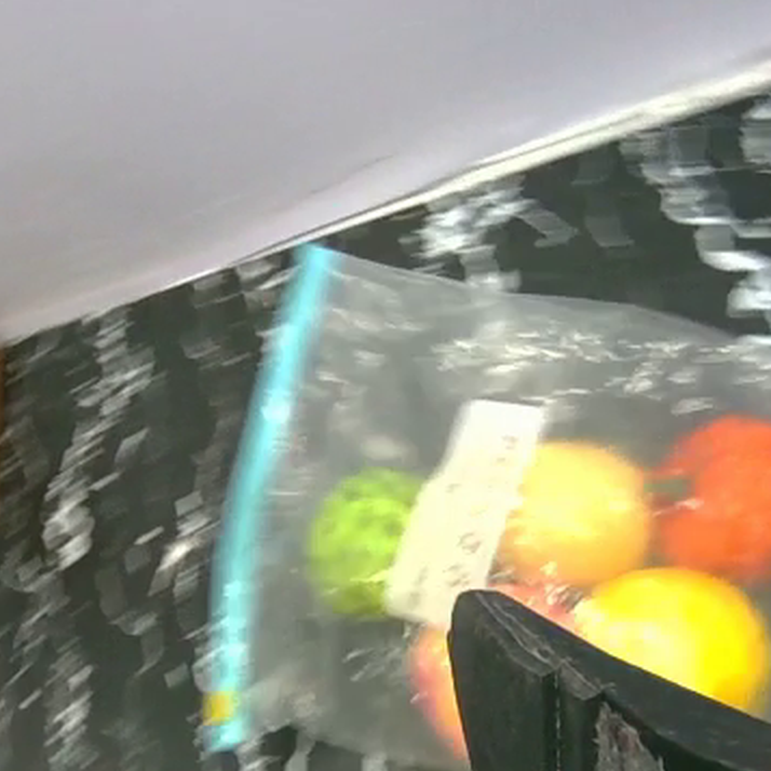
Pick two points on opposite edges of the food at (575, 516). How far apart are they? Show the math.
True size ~ 5.6 cm
Edge pixels: (519, 505), (653, 532)
Size in pixels = sqrt((653 - 519)**2 + (532 - 505)**2) = 137 px
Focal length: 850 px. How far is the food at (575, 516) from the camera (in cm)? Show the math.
Distance = focal length * true size / size in pixels = 850 * 5.6 / 137 = 34.7 cm
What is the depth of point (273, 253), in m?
0.60
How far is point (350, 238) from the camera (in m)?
0.58
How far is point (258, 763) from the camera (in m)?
0.46
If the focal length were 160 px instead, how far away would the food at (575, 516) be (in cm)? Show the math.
Distance = focal length * true size / size in pixels = 160 * 5.6 / 137 = 6.5 cm
